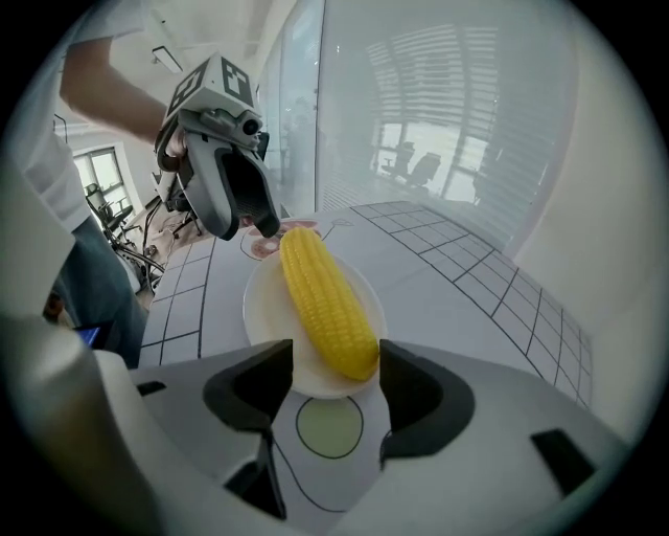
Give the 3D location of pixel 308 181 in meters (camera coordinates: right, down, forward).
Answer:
(-0.184, -0.637, 1.130)

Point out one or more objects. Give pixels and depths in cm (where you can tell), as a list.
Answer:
- plain white plate [270, 309]: 14.4 cm
- pale green circle [329, 426]

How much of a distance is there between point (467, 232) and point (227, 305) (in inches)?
19.10

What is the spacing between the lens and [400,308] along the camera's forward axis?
6.20 inches

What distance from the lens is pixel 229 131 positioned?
10.9cm

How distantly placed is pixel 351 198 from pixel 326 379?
0.781 metres

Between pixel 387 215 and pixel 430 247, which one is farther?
pixel 387 215

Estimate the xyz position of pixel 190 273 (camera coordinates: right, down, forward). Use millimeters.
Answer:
(-209, 14, 186)

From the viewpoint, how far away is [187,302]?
15.0 centimetres

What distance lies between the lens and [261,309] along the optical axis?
0.459ft

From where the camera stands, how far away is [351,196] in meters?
0.746

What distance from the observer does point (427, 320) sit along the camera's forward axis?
14.5cm

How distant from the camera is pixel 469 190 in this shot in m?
0.298

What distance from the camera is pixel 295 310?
14.9 centimetres

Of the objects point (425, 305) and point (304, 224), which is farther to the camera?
point (304, 224)

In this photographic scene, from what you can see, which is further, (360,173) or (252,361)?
(360,173)

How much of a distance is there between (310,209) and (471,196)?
1.133 m

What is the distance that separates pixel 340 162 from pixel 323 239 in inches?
26.67
